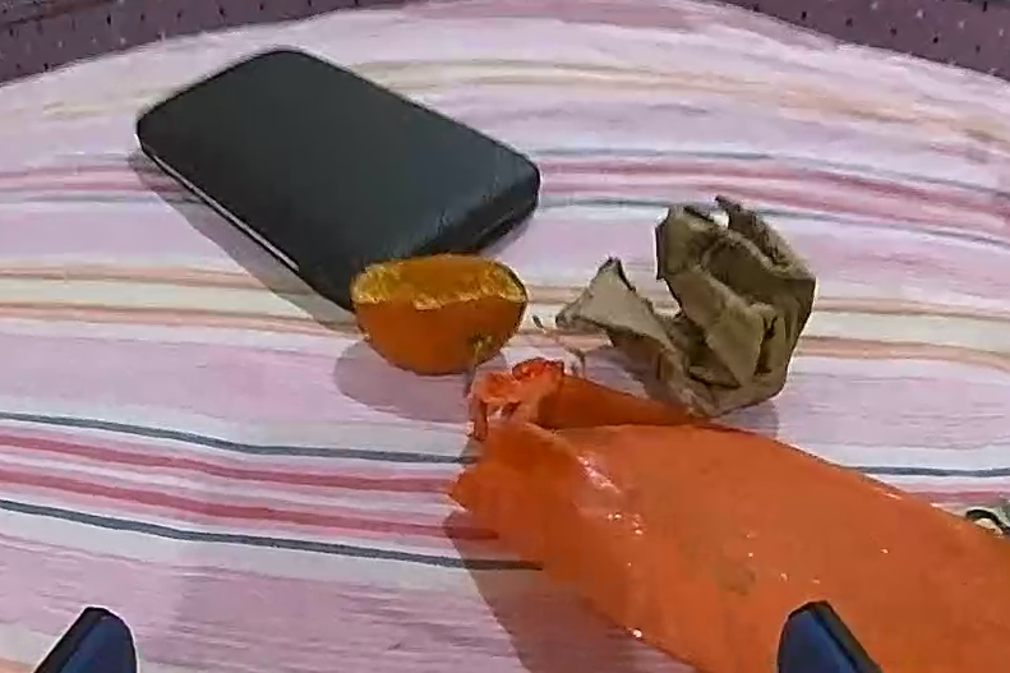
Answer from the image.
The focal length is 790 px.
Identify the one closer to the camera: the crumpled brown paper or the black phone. crumpled brown paper
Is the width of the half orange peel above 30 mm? Yes
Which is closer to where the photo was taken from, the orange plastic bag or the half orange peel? orange plastic bag
